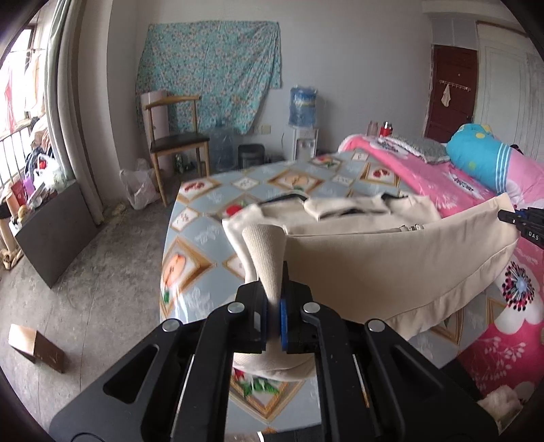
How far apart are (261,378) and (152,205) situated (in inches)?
57.43

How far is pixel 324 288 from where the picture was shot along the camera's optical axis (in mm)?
131

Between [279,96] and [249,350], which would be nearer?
[249,350]

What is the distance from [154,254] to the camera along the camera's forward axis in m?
0.965

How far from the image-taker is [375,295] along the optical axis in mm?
135

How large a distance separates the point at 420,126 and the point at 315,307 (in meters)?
3.510

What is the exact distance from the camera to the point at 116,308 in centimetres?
66.7

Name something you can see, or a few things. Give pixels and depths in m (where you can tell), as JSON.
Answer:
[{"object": "floral cloth", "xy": [211, 68], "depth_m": 1.478}, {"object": "dark door", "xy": [449, 92]}, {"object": "wooden chair", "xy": [177, 136], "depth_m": 1.349}, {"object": "water dispenser", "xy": [303, 136]}]

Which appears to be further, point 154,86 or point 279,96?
point 279,96

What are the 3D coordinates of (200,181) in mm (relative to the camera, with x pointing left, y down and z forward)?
(219, -107, 597)

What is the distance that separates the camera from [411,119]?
90.16 inches

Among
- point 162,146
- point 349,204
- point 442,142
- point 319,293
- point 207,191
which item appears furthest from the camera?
point 442,142

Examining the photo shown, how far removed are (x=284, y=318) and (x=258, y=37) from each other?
2159 millimetres

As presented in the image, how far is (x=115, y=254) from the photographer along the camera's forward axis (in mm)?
923

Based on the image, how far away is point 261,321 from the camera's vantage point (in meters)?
0.076

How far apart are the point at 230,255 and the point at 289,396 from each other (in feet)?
0.796

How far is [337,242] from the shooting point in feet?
0.480

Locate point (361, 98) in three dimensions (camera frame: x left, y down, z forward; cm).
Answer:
(-100.9, -136.5, 197.8)
